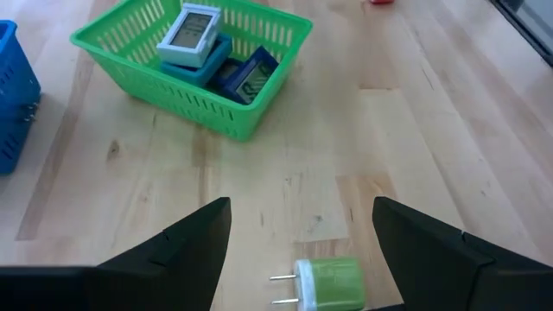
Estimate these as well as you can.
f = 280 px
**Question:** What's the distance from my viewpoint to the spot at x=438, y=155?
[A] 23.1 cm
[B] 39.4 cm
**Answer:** A

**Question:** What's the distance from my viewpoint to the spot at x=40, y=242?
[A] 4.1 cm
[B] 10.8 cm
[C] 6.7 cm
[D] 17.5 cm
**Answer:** D

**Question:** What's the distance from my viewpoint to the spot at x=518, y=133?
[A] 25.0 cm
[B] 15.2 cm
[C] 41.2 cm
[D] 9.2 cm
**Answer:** A

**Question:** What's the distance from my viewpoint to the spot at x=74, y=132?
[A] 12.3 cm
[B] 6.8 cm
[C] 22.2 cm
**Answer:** C

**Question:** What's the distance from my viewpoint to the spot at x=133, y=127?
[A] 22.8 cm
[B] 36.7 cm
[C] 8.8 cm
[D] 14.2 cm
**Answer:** A

